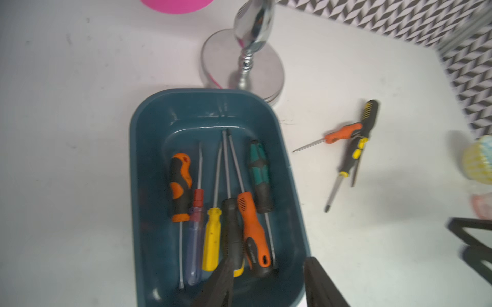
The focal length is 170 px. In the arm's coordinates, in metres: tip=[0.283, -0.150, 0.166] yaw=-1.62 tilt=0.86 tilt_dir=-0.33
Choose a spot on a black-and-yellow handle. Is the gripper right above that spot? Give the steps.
Black-and-yellow handle: pixel (233, 231)
Where the gripper would land: (228, 244)
Offset right in the image ≈ 0.006 m
Offset up in the image ≈ 0.013 m
Image right, in the arm's axes = (cos(yaw), sin(yaw)) = (cos(-1.62), sin(-1.62)) = (-0.049, -0.999)
Image up, in the arm's axes = (-sin(yaw), cos(yaw)) = (0.999, -0.049)
Move = offset right × image right + offset up × image up = 0.006 × (-0.049, -0.999) + 0.013 × (0.999, -0.049) = (0.013, -0.007) m
Goal = tip + move = (0.283, -0.150) + (0.013, -0.007) = (0.296, -0.157) m
Length of the move = √(0.013² + (-0.007)²) = 0.015 m
Lined up (within 0.02 m)? 0.015 < 0.02, so yes
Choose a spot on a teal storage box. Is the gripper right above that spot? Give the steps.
Teal storage box: pixel (135, 159)
Where the gripper would land: (228, 244)
Offset right in the image ≈ -0.098 m
Offset up in the image ≈ 0.074 m
Image right, in the arm's axes = (cos(yaw), sin(yaw)) = (cos(-1.62), sin(-1.62)) = (-0.049, -0.999)
Image up, in the arm's axes = (-sin(yaw), cos(yaw)) = (0.999, -0.049)
Move = offset right × image right + offset up × image up = -0.098 × (-0.049, -0.999) + 0.074 × (0.999, -0.049) = (0.079, 0.094) m
Goal = tip + move = (0.283, -0.150) + (0.079, 0.094) = (0.362, -0.056) m
Length of the move = √(0.079² + 0.094²) = 0.123 m
Lined up (within 0.02 m)? 0.123 ≥ 0.02, so no
